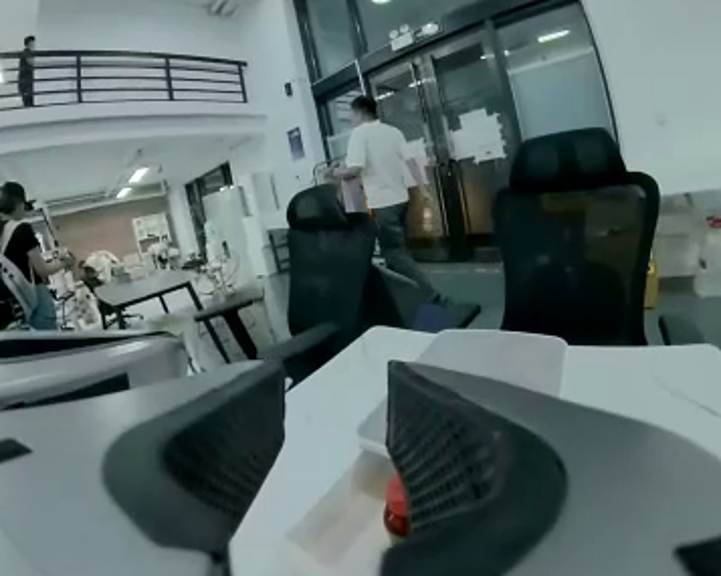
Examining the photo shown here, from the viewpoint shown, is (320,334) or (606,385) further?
(320,334)

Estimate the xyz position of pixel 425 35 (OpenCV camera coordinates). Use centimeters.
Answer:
(75.9, -268.4, 256.2)

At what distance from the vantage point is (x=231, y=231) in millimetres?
4978

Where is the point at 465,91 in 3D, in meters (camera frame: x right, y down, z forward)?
(1.158, -2.012, 2.710)

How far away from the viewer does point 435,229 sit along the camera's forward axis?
11.608 ft

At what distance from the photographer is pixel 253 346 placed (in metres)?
1.288

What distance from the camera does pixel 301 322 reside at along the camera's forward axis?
1.275m

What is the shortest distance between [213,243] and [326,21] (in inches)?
177.09

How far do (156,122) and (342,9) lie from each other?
2946 millimetres

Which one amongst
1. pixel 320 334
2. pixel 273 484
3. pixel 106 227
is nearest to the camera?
pixel 273 484

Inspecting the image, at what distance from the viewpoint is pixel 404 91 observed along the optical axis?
306.4cm

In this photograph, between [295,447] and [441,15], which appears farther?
[441,15]

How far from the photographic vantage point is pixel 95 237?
4.393 m

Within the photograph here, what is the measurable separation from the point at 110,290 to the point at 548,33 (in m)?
4.456

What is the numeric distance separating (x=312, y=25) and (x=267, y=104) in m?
1.397

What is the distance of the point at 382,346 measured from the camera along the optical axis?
669 mm

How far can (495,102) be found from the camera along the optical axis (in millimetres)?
2591
